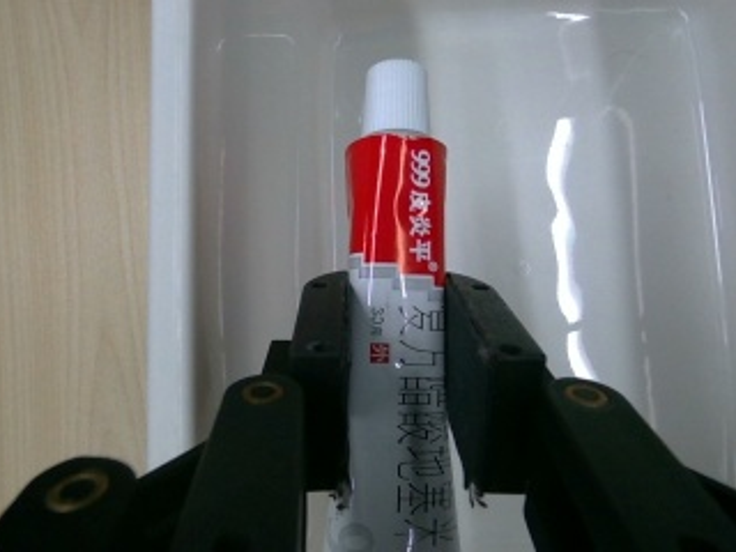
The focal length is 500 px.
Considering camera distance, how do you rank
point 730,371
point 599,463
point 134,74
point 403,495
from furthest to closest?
point 134,74 → point 730,371 → point 403,495 → point 599,463

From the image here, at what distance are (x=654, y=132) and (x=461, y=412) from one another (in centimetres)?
18.1

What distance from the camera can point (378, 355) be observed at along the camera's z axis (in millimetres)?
80

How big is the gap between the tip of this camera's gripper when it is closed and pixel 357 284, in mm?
28

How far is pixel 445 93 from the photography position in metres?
0.211

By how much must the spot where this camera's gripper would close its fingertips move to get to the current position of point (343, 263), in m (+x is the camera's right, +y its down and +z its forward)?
(-0.014, -0.012, 0.095)

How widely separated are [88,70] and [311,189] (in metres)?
0.118

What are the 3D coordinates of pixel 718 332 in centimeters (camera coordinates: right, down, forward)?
(13.5, 2.2, 19.9)

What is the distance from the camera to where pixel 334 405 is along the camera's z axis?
70 mm

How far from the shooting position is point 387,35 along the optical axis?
218 millimetres

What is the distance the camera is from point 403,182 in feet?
0.280

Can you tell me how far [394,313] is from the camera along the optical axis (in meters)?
0.082

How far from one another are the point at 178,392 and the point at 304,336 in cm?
15.5

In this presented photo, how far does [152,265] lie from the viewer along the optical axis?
211 millimetres

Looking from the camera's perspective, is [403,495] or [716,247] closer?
[403,495]

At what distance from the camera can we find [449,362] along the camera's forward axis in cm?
8.5

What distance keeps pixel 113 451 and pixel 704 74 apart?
289mm

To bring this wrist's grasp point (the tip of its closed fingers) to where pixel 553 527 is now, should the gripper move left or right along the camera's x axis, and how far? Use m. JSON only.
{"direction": "right", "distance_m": 0.019}

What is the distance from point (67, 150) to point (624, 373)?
253 mm

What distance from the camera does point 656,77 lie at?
0.209 metres

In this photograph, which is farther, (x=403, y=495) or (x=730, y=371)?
(x=730, y=371)

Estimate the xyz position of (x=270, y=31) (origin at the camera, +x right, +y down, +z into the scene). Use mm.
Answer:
(-44, -109, 220)

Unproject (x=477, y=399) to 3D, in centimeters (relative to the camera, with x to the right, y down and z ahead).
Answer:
(1.5, 1.8, 7.2)

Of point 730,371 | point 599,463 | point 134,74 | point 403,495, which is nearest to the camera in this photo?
point 599,463

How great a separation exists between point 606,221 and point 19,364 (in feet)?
0.831

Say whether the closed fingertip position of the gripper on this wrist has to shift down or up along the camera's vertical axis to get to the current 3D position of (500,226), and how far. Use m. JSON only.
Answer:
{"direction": "up", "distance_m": 0.027}

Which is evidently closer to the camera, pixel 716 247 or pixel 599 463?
pixel 599 463
